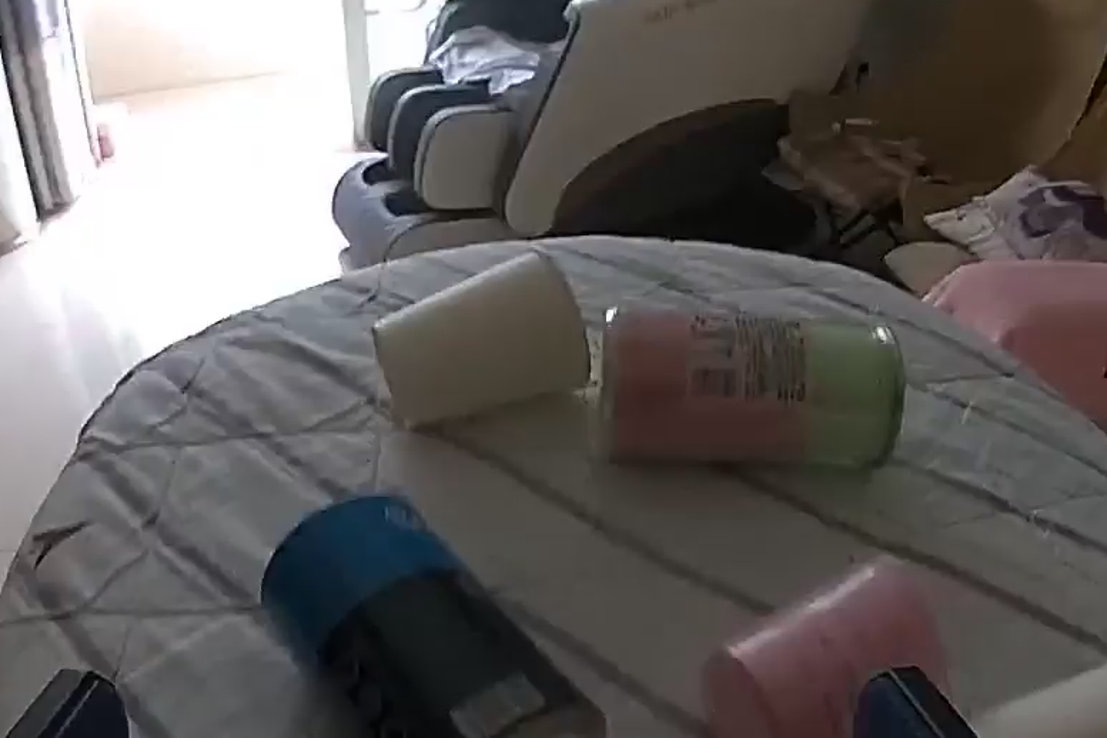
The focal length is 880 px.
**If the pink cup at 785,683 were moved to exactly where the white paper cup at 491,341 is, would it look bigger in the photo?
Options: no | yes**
no

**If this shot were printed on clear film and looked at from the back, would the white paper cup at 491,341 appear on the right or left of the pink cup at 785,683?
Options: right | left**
right

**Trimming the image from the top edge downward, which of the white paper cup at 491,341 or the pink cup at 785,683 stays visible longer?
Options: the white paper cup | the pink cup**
the pink cup

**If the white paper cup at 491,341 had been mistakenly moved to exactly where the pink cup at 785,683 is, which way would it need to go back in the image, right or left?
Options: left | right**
left

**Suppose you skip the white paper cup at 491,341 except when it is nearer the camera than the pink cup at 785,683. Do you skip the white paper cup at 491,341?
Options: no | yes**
yes

